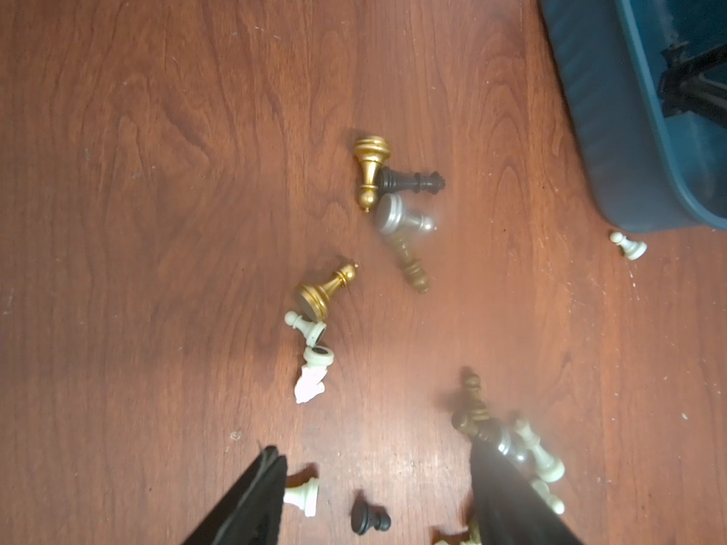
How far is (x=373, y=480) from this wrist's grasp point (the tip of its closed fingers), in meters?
0.124

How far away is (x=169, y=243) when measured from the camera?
18.6cm

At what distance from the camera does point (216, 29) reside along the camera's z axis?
0.671 ft

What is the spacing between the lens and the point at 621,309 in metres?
0.239

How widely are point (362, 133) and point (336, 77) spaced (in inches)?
1.59

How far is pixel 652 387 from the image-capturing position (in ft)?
0.781

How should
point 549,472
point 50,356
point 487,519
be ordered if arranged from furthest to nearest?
point 549,472
point 50,356
point 487,519

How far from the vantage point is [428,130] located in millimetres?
224

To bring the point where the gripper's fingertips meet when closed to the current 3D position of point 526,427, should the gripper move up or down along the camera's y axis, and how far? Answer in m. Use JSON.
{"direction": "down", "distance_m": 0.052}

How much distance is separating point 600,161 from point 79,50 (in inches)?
13.81

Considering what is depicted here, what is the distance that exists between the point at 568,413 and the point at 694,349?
5.63 inches

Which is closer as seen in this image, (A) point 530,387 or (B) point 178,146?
(B) point 178,146

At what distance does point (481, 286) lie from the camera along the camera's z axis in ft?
0.721

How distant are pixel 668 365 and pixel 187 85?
1.361ft

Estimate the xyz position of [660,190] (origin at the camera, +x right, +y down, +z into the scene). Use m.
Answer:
(0.196, -0.051, 0.188)

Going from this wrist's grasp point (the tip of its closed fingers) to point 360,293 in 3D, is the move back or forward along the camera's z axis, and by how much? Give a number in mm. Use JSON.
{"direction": "forward", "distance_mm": 109}

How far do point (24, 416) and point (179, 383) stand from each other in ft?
0.233

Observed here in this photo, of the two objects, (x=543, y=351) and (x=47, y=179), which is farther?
(x=543, y=351)

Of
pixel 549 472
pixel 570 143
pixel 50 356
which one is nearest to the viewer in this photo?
pixel 50 356

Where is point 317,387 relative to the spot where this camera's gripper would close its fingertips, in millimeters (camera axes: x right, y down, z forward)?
(-34, 14, 92)

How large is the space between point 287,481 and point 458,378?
0.124m

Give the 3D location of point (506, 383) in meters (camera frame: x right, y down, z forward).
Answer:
(0.106, 0.076, 0.216)

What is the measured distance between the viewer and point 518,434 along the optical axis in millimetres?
211

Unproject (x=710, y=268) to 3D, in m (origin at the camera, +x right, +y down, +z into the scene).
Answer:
(0.320, -0.003, 0.259)

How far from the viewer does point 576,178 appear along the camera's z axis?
0.243 metres

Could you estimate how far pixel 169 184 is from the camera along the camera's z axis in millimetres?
190
